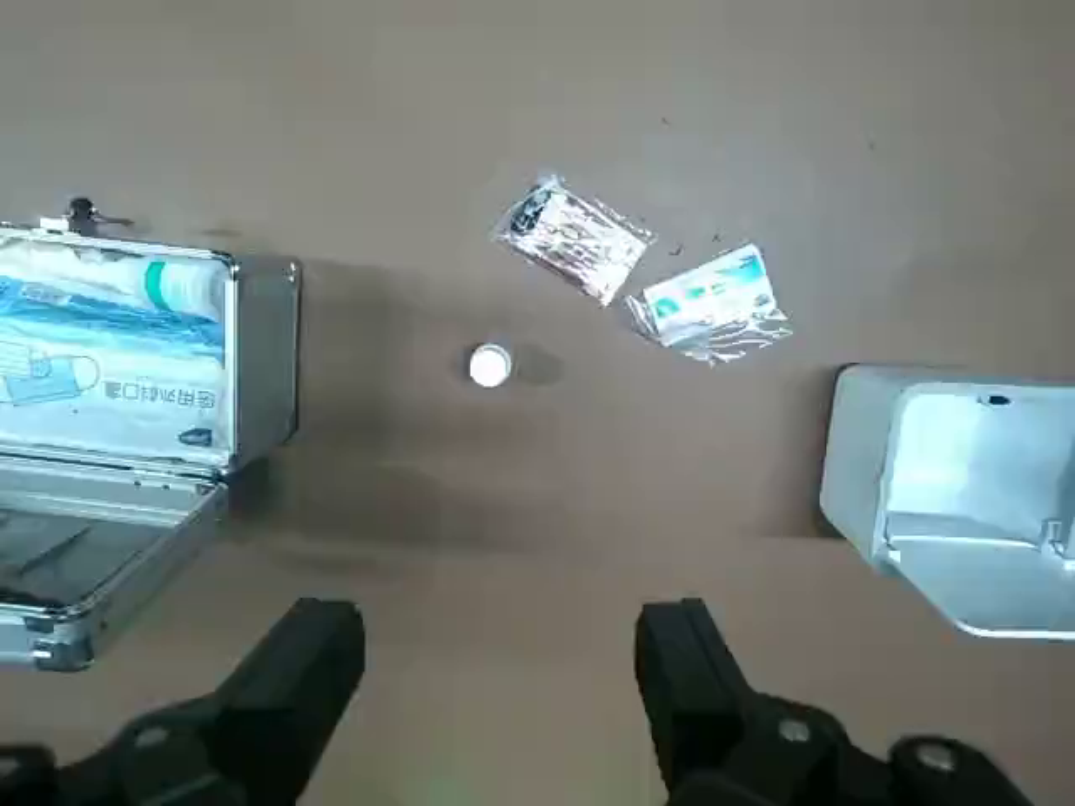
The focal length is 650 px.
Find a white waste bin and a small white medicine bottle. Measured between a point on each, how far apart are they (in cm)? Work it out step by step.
White waste bin: at (958, 502), depth ≈ 57.0 cm
Small white medicine bottle: at (489, 363), depth ≈ 50.8 cm
Offset across the image ≈ 42.6 cm
Depth offset = 57.0 − 50.8 = 6.2 cm
Total distance = √(offset across the image² + depth offset²) = √(42.6² + 6.2²) = 43.0 cm
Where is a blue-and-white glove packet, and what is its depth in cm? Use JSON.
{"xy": [706, 303], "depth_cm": 55.0}
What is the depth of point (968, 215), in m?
0.527
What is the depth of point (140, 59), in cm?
52.1
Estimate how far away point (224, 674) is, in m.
0.643
